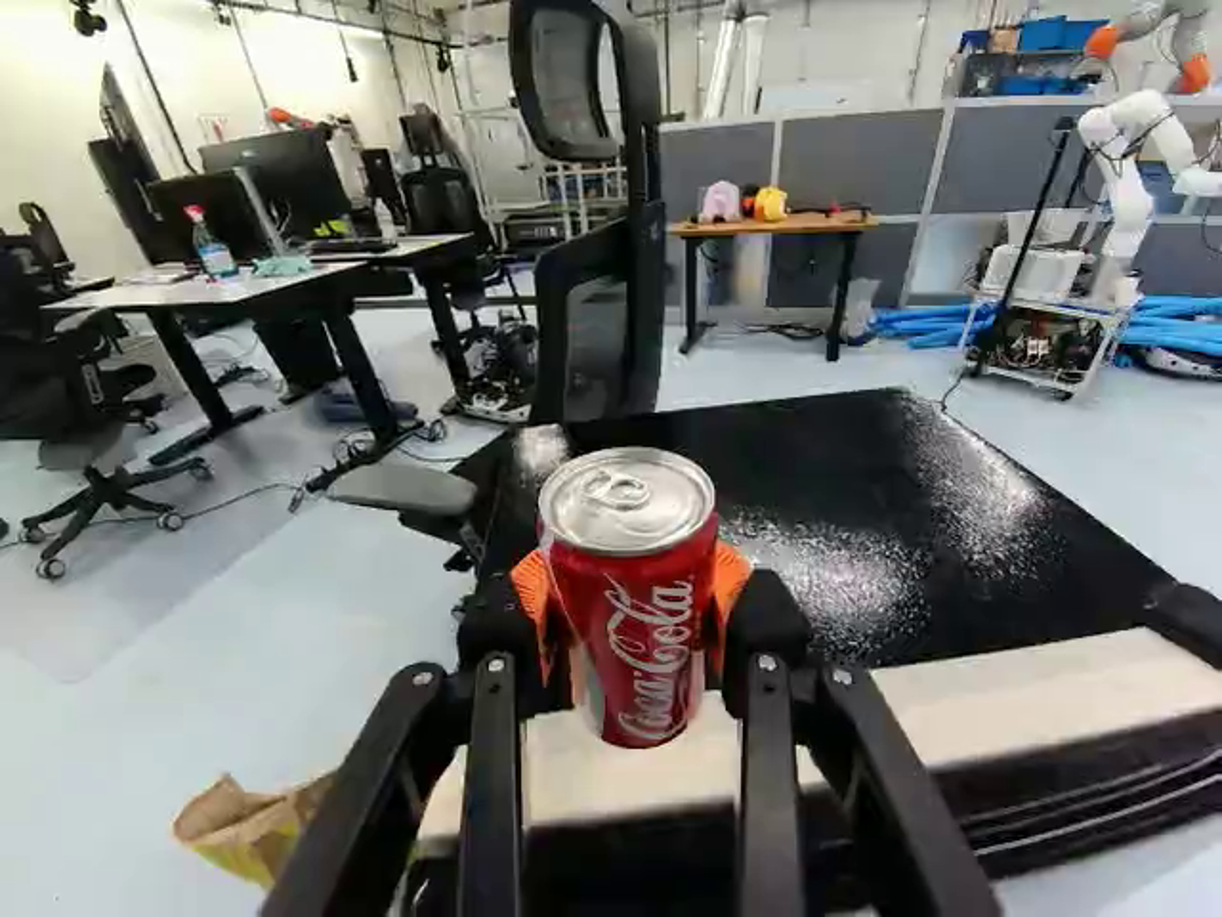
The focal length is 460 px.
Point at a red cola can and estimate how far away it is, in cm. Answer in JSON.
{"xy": [625, 514], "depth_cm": 13.9}
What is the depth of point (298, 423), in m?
2.467
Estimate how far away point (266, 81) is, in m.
5.301
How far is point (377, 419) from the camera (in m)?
1.994
